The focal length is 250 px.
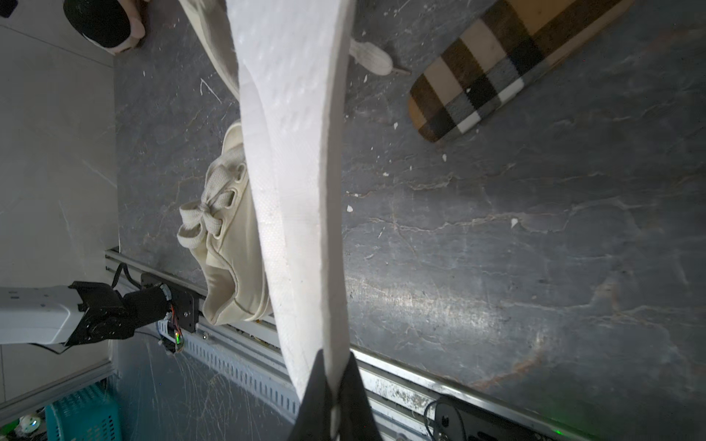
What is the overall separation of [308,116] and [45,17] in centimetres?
87.3

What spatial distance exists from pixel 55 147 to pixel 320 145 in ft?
2.697

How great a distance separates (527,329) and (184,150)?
1.762ft

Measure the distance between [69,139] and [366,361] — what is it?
795 mm

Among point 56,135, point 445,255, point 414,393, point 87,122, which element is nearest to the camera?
point 445,255

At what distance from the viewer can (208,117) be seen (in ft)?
1.326

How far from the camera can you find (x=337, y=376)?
2.91 inches

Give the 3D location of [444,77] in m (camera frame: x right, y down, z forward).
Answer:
(0.083, -0.107, 0.198)

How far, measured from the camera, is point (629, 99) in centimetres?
17.4

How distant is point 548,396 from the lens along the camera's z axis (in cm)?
20.9

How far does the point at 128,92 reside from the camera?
53.2 centimetres

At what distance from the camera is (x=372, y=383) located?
0.288m

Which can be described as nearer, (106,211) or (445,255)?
(445,255)

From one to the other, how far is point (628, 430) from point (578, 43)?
0.263 metres

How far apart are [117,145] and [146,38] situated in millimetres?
241

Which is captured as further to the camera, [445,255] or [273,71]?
[445,255]

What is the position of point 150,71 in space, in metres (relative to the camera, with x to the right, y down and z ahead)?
(-0.370, -0.271, 0.481)

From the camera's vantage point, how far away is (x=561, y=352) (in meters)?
0.202

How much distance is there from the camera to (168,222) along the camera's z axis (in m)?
0.485

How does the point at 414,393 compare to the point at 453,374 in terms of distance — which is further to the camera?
the point at 414,393

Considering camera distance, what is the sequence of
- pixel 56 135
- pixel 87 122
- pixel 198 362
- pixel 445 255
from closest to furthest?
pixel 445 255, pixel 198 362, pixel 56 135, pixel 87 122

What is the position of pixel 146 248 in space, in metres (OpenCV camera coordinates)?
(-0.422, 0.057, 0.539)

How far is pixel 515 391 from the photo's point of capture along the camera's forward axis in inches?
8.65
